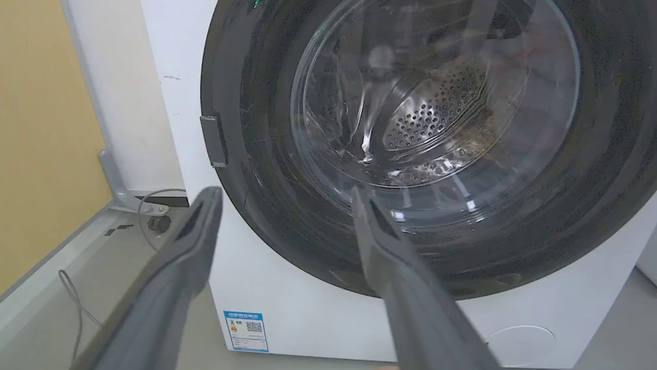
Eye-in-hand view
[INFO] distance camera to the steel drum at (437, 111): 41.9 cm
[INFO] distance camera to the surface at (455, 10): 34.3 cm
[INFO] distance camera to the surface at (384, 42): 36.5 cm
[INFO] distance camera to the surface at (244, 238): 46.1 cm
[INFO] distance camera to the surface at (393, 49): 37.2 cm
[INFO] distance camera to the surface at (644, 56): 30.3 cm
